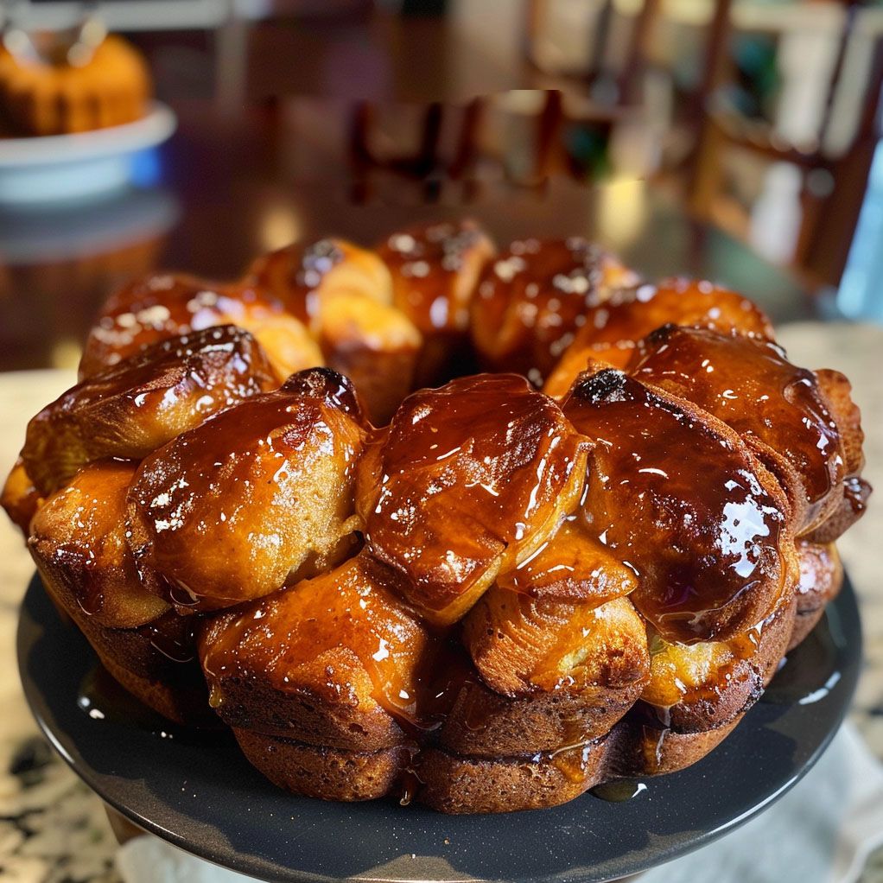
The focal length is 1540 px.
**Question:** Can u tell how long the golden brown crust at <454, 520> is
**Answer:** Physically, the golden brown crust at <454, 520> is about 245 mm in length.

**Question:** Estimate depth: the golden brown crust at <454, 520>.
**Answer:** The golden brown crust at <454, 520> has a depth from the camera of 434 mm.

